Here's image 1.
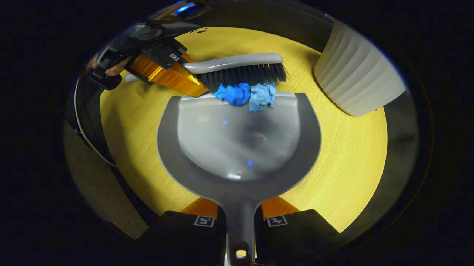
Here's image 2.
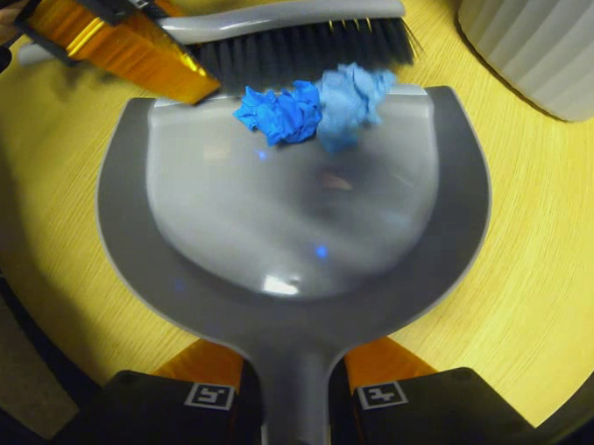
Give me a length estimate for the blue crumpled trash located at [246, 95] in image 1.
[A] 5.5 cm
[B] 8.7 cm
A
